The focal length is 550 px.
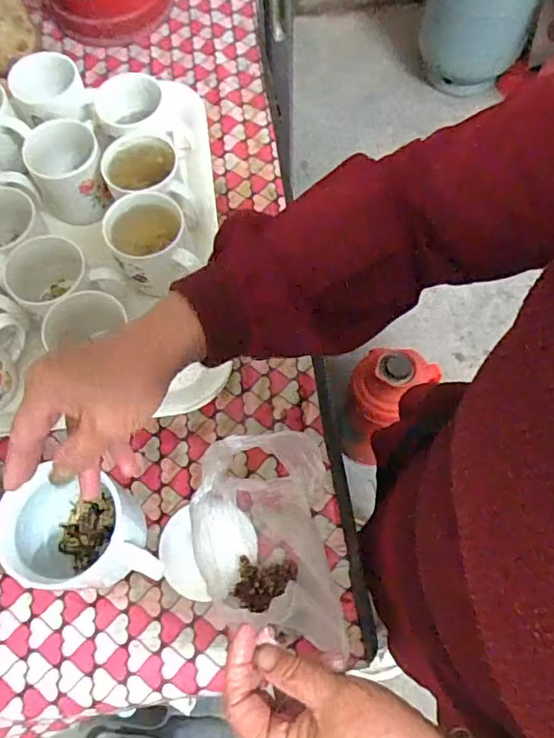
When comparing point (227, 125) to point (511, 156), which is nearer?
point (511, 156)

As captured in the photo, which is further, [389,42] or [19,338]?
[389,42]

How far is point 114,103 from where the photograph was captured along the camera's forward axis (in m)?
0.609

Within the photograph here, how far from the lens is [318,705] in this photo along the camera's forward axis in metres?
0.284

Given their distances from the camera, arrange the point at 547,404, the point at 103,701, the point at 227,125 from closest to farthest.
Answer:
the point at 547,404
the point at 103,701
the point at 227,125

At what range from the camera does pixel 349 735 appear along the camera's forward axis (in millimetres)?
270

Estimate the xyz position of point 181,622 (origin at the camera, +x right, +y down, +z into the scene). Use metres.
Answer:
(-0.082, 0.217, 0.460)

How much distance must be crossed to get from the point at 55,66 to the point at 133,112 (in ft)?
0.289

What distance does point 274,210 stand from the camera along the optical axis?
63.6 centimetres

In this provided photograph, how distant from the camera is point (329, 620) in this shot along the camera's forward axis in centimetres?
36.0

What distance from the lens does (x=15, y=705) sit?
438 millimetres

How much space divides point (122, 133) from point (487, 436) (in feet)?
1.604

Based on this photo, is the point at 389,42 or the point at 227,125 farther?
the point at 389,42

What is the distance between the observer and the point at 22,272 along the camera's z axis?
553mm

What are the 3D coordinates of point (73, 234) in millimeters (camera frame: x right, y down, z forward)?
(-225, -147, 620)

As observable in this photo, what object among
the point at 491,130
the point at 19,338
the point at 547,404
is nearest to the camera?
the point at 547,404

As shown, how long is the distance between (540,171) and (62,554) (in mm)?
457

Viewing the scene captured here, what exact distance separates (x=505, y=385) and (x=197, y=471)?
0.337 meters

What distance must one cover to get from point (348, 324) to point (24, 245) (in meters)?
0.333

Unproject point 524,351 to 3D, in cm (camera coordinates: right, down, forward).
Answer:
(10.4, -0.7, 23.4)

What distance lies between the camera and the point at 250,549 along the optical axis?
47.2 centimetres

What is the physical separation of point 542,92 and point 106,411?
0.918 ft

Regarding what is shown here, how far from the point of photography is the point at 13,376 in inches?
20.72
